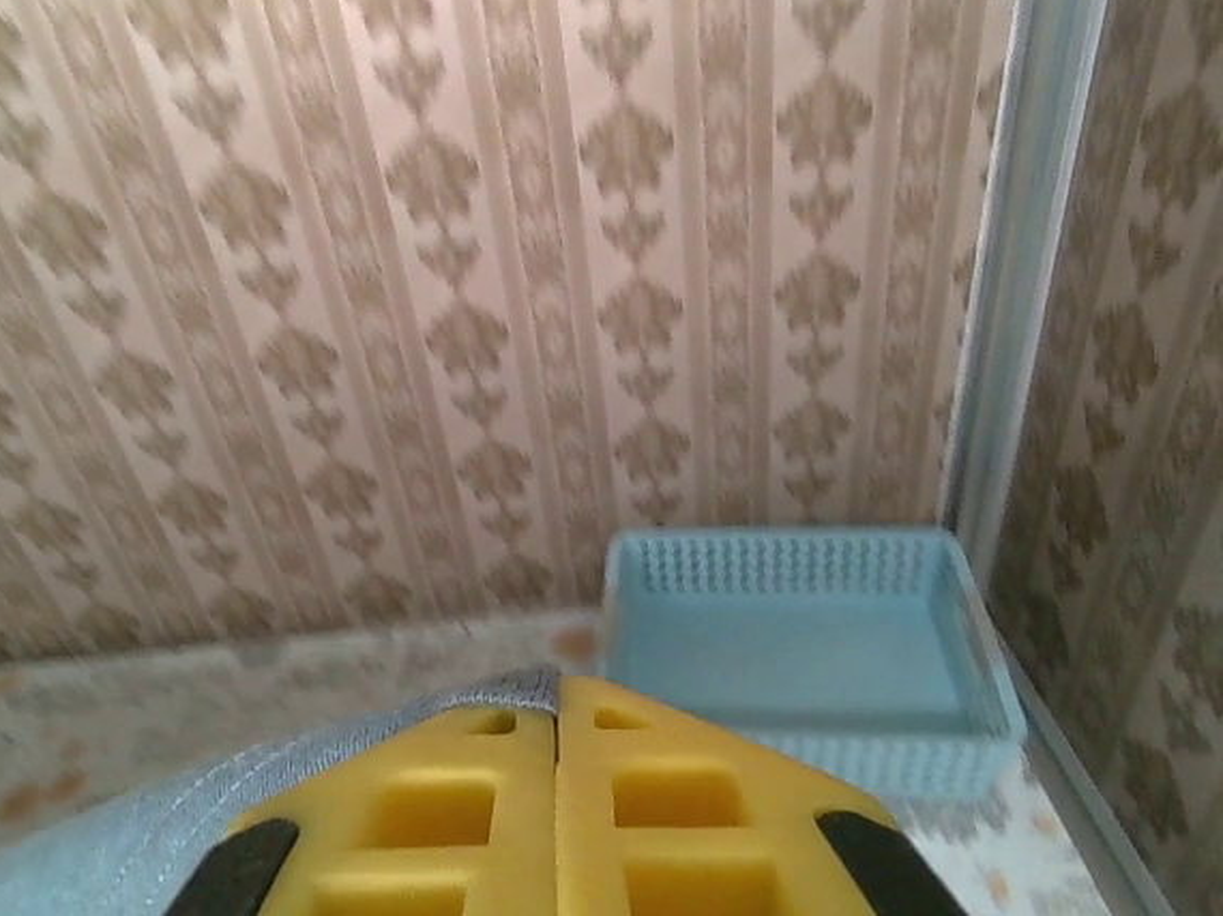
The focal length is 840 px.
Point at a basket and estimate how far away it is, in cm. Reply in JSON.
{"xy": [794, 638], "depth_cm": 73.9}
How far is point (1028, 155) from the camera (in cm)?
58.3
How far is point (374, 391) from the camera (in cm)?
70.5
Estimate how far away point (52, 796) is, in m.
0.714
